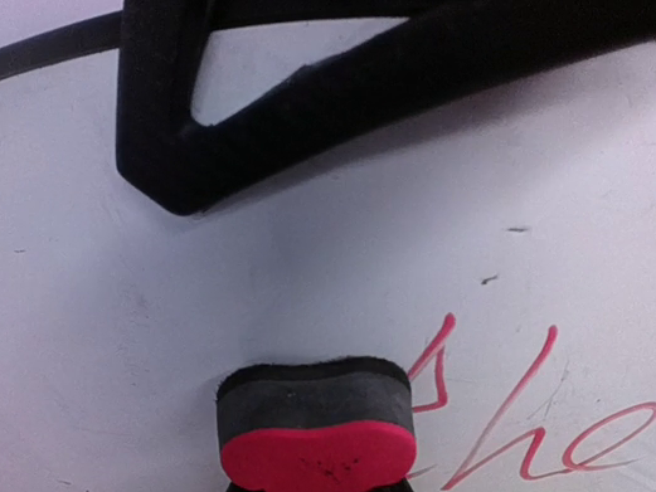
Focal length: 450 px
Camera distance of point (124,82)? I'd say 62 mm.
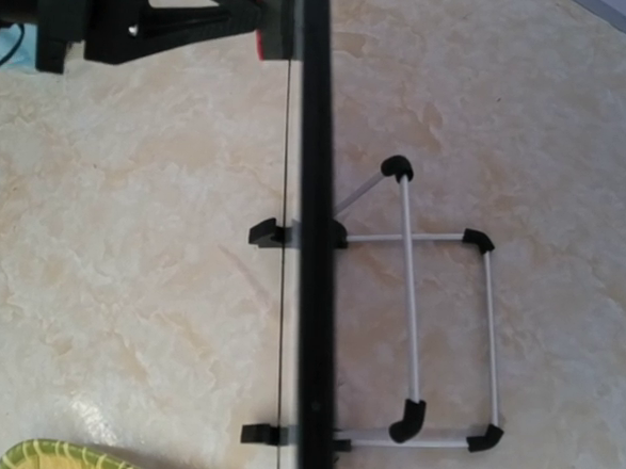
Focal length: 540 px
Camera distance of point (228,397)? I'd say 388 mm.
